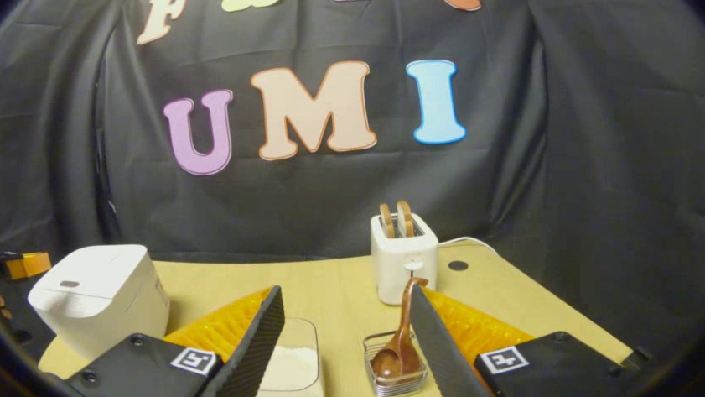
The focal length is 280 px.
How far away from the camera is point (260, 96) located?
0.72 metres

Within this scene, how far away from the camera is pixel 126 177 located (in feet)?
2.29

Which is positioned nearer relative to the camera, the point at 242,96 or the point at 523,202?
the point at 242,96

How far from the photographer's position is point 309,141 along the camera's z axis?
77.2 centimetres

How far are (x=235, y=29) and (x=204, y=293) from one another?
0.88 m

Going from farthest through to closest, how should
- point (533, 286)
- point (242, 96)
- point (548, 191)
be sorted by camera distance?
1. point (548, 191)
2. point (242, 96)
3. point (533, 286)

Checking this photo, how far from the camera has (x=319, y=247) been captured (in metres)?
0.85

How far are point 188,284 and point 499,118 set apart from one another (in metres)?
1.12

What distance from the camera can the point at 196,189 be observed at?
76.0 cm

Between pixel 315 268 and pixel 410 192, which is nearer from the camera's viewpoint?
pixel 315 268

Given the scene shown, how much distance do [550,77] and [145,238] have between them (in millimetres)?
1655

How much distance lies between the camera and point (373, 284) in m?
0.63

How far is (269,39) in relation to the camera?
669 millimetres

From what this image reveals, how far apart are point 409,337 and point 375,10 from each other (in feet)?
3.34

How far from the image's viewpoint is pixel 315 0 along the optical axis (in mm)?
679

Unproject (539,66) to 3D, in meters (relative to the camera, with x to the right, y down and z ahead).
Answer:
(0.729, -0.562, 0.728)

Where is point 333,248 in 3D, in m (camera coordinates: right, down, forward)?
(-0.062, 0.186, 0.856)

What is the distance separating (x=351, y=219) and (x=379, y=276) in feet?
1.09

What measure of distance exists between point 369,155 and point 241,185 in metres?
0.41

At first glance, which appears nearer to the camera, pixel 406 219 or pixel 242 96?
pixel 406 219

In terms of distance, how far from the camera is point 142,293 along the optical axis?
33.7cm

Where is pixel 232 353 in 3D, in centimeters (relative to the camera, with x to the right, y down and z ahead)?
(-4.4, 6.7, 7.7)

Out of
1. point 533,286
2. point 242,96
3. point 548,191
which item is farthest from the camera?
point 548,191
